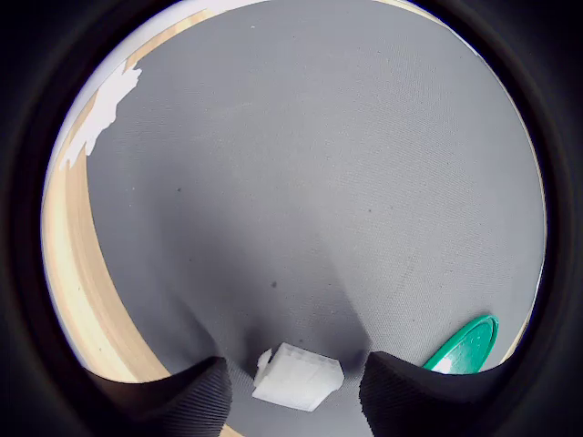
- Where in the image can you see the white terminal?
= (297, 376)
- Need depth of the spot at (404, 177) from the camera. In inches, please. Digits only.
= 3.1
